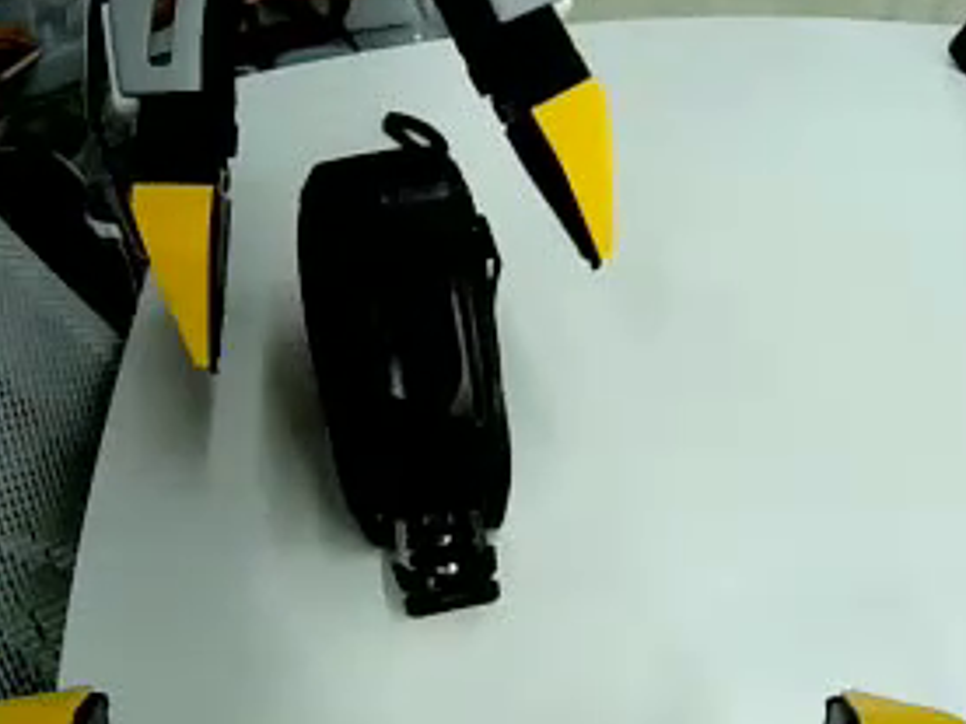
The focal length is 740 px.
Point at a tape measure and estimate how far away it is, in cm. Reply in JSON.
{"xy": [407, 358], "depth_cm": 16.6}
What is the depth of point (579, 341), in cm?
24.9
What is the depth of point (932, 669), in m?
0.147
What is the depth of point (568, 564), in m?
0.185
